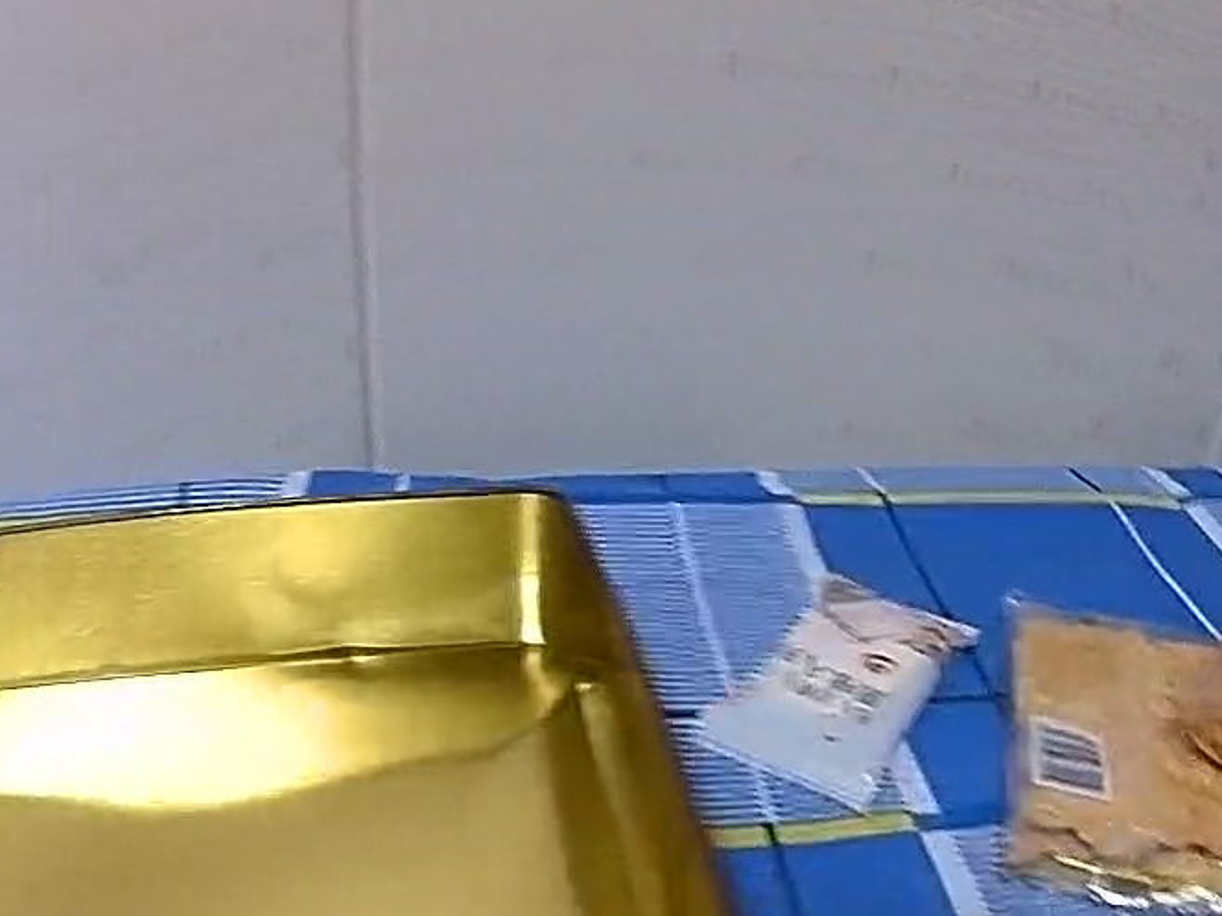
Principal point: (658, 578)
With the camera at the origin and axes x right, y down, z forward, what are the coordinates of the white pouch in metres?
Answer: [0.046, 0.017, 0.300]
